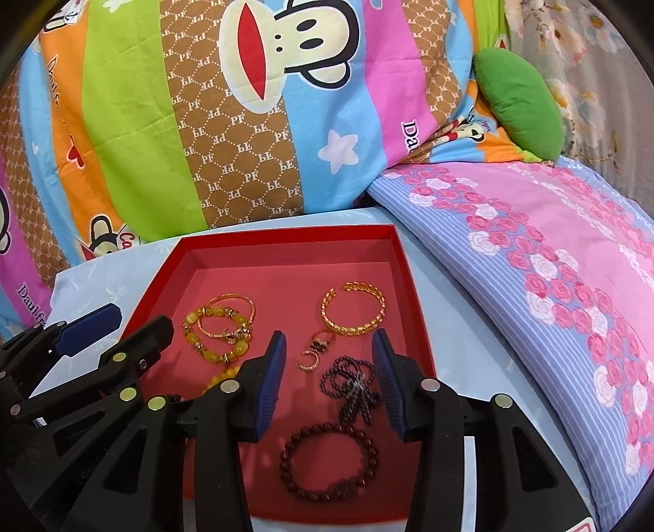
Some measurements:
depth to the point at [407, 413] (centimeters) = 6.9
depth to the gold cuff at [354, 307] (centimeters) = 23.1
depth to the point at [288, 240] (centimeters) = 25.9
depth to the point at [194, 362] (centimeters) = 19.6
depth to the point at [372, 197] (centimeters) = 36.3
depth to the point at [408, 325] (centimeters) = 18.8
